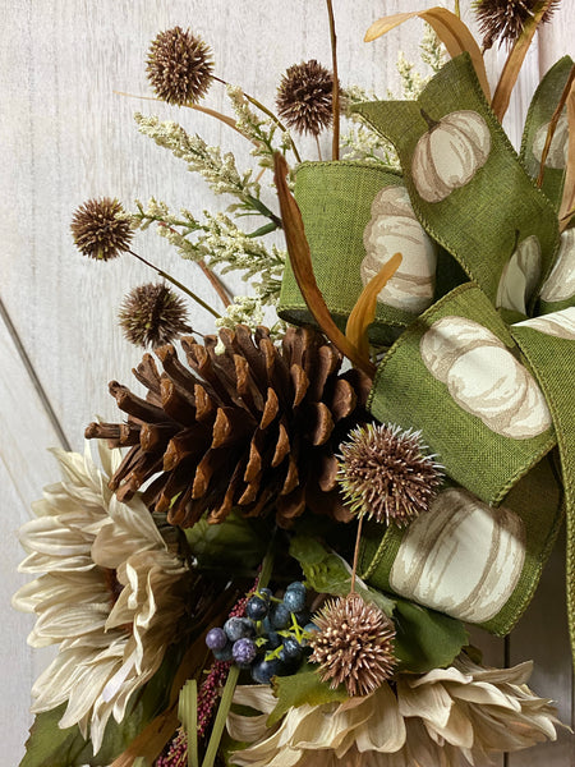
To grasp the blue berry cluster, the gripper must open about 4.1 centimetres.
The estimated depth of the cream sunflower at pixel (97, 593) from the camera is 46.9 centimetres.
